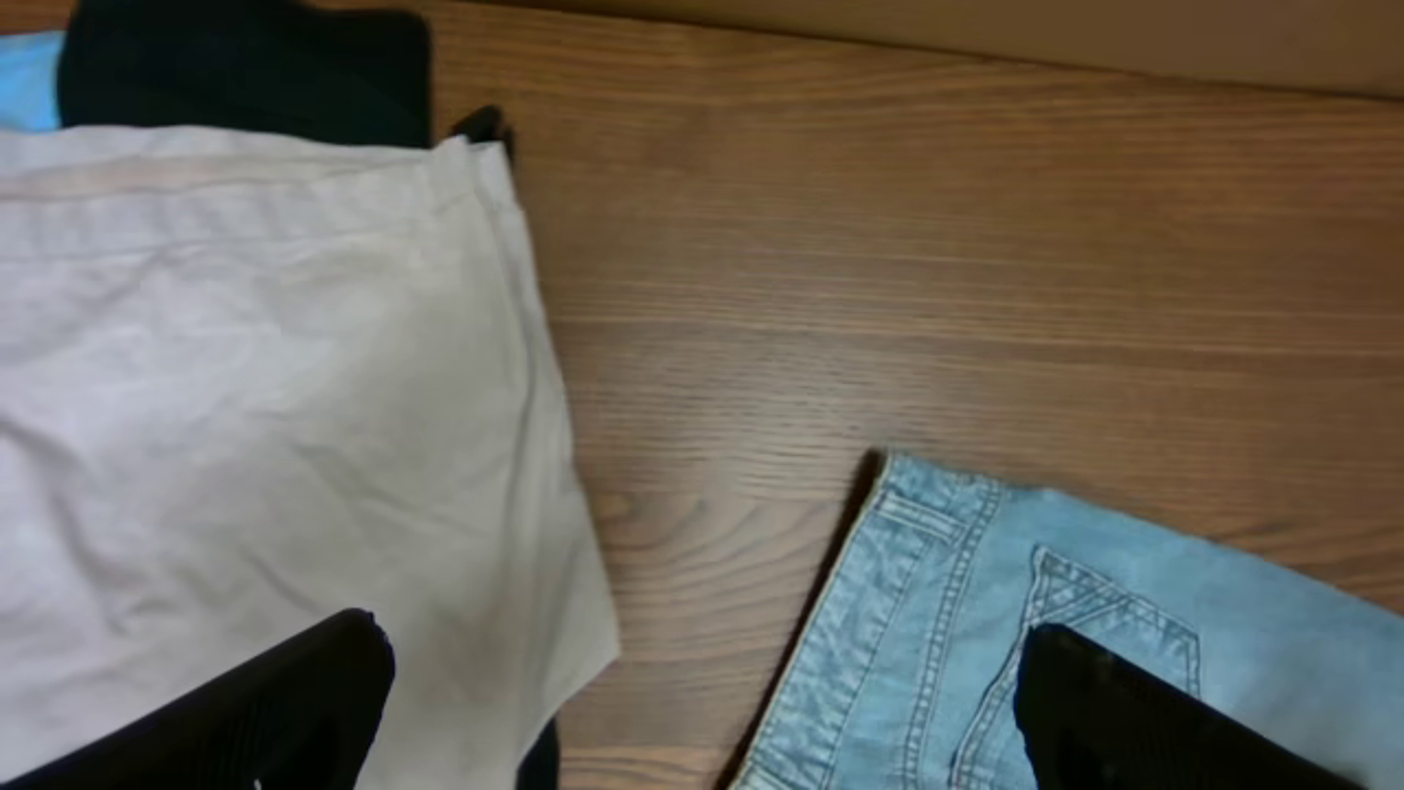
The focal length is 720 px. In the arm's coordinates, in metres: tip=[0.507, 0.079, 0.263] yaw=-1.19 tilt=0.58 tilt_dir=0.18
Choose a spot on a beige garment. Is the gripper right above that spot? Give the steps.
Beige garment: at (286, 424)
Where the gripper would land: (633, 522)
Error right in the image ≈ -0.156 m
Error up in the image ≈ 0.045 m
Image right, in the arm's axes = (cos(yaw), sin(yaw)) = (cos(-1.19), sin(-1.19)) = (0.372, -0.928)
Image up, in the arm's axes = (-sin(yaw), cos(yaw)) = (0.928, 0.372)
Move = error right * image right + error up * image up = -0.156 * (0.372, -0.928) + 0.045 * (0.928, 0.372) = (-0.016, 0.162) m
Target = tip + move = (0.507, 0.079) + (-0.016, 0.162) = (0.491, 0.241) m
Length of the move = sqrt((-0.016)^2 + 0.162^2) = 0.163 m
Lined up (within 0.02 m)? 0.163 >= 0.02, so no
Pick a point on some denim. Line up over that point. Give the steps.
Denim: at (981, 558)
Where the gripper would land: (633, 522)
Error right in the image ≈ 0.184 m
Error up in the image ≈ -0.019 m
Image right, in the arm's axes = (cos(yaw), sin(yaw)) = (cos(-1.19), sin(-1.19)) = (0.372, -0.928)
Image up, in the arm's axes = (-sin(yaw), cos(yaw)) = (0.928, 0.372)
Move = error right * image right + error up * image up = 0.184 * (0.372, -0.928) + (-0.019) * (0.928, 0.372) = (0.051, -0.178) m
Target = tip + move = (0.507, 0.079) + (0.051, -0.178) = (0.558, -0.099) m
Length of the move = sqrt(0.051^2 + (-0.178)^2) = 0.185 m
Lined up before moving (within 0.02 m)? 0.185 >= 0.02, so no
